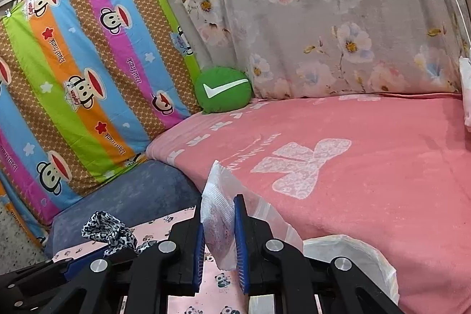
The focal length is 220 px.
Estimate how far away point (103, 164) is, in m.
1.06
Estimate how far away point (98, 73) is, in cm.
95.1
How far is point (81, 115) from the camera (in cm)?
93.6
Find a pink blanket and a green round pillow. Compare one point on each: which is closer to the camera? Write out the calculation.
Pink blanket: at (394, 174), depth ≈ 37.5 cm
Green round pillow: at (222, 89), depth ≈ 129.1 cm
Compare the depths: 37.5 < 129.1
Closer: pink blanket
